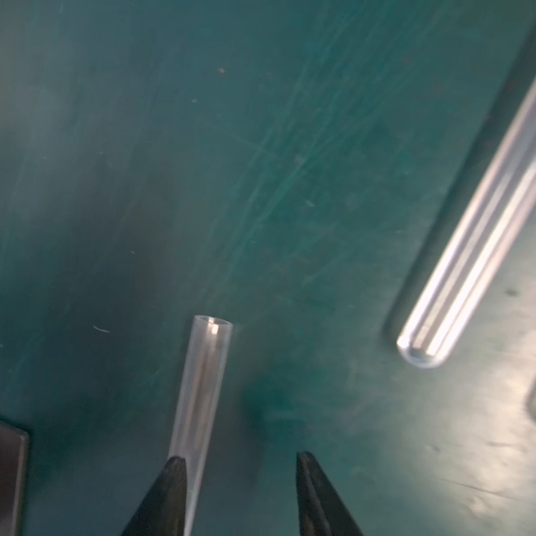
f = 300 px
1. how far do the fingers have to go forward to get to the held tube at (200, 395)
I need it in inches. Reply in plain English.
Along the gripper's pointing direction, the held tube at (200, 395) lies ahead of the fingertips by 1.3 inches.
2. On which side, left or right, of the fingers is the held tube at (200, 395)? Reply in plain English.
With the gripper as reference, the held tube at (200, 395) sits to the left.
